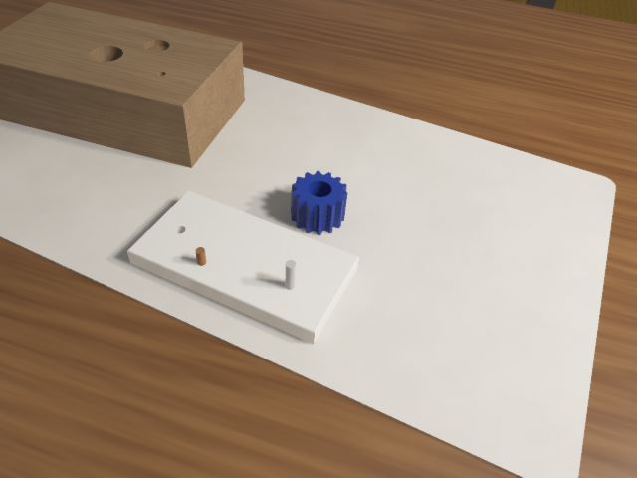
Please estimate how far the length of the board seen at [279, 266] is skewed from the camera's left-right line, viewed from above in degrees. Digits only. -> 26
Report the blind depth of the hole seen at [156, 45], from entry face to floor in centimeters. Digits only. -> 0.4
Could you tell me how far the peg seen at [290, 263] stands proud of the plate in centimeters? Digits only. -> 1.6
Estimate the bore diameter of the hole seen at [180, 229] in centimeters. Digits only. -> 0.5
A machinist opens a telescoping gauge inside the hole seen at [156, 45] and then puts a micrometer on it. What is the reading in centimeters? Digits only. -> 1.6
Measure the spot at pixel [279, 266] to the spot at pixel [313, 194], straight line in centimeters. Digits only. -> 5.5
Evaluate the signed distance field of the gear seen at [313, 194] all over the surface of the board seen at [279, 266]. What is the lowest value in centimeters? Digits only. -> 1.0
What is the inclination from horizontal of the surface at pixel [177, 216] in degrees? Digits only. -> 0
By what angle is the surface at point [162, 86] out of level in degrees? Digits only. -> 0
